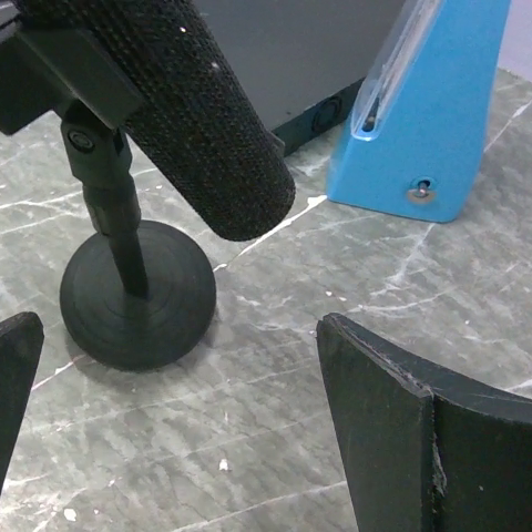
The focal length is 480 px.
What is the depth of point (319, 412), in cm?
30.8
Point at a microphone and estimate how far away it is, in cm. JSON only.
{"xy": [206, 141], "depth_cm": 16.3}
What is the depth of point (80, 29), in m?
0.137
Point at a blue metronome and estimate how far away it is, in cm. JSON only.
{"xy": [408, 150], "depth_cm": 35.1}
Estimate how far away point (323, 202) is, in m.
0.409
